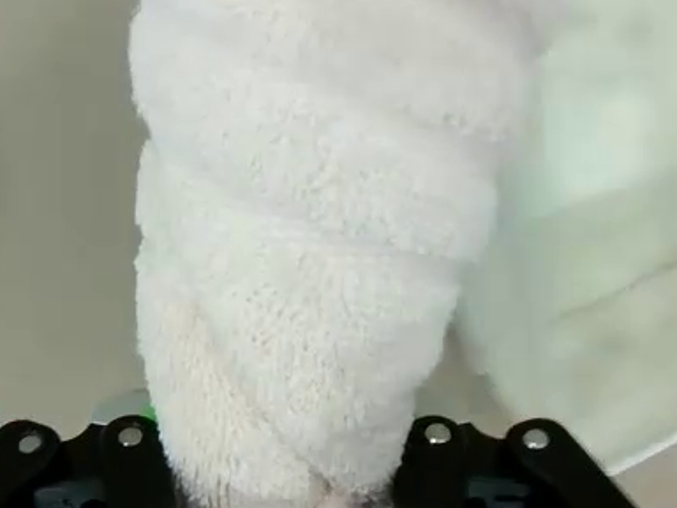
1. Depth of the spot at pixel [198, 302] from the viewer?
9.4 cm
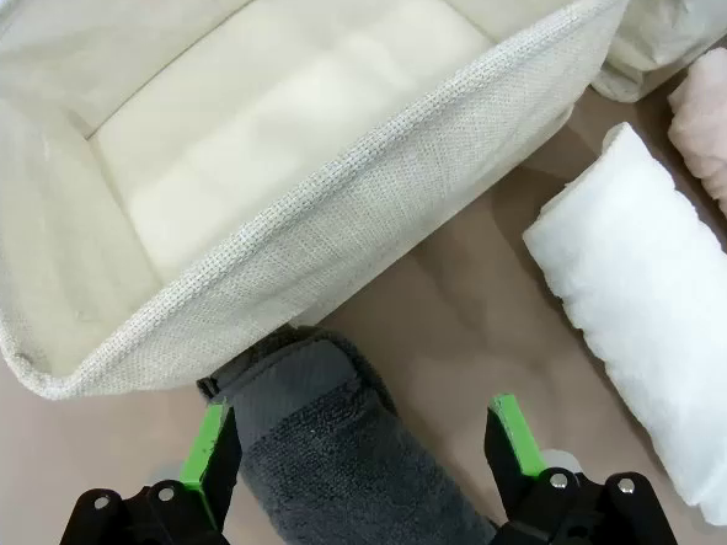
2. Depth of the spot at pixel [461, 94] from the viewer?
11.2 cm
